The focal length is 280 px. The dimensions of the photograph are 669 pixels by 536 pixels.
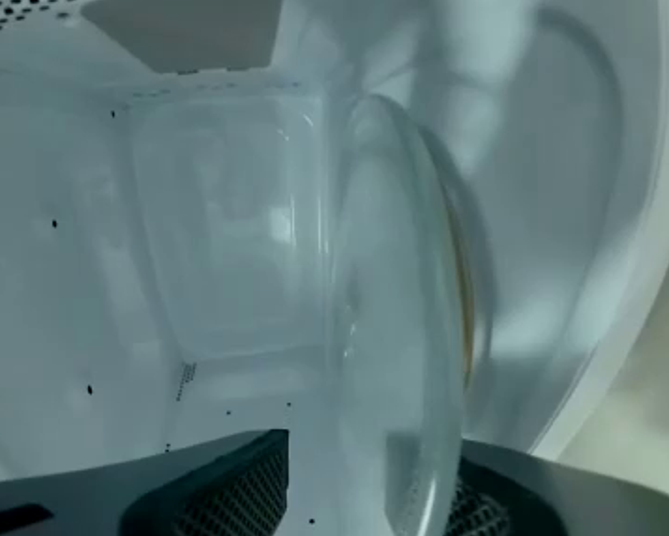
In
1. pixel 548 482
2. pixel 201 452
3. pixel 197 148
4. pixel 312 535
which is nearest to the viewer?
pixel 548 482

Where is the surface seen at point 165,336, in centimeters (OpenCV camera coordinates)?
(-18.7, 7.2, 28.1)

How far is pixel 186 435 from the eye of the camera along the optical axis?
0.23 meters

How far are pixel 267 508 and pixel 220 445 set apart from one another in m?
0.03

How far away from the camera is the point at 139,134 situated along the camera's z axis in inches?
8.09

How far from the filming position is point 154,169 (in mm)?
223

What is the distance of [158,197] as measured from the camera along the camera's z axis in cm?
23.4

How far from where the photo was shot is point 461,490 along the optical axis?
0.184ft

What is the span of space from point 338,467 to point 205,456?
187 millimetres

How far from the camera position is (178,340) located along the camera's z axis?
0.29 m

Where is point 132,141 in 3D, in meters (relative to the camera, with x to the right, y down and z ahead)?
(-0.172, -0.111, 0.206)

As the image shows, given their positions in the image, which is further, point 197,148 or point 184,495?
point 197,148

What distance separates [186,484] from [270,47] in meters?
0.19

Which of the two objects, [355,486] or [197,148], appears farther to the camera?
[197,148]

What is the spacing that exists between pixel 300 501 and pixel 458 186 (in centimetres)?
24.0

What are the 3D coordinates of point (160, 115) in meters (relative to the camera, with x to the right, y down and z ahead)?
(-0.144, -0.129, 0.203)

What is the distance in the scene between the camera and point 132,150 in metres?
0.21

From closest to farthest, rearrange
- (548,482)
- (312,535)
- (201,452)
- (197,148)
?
(548,482) < (201,452) < (312,535) < (197,148)

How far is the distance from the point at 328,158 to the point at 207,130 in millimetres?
106

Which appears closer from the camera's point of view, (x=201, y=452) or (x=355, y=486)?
(x=201, y=452)

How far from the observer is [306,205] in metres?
0.26

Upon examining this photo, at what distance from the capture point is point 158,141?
0.21 metres

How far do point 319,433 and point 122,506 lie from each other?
0.771 feet
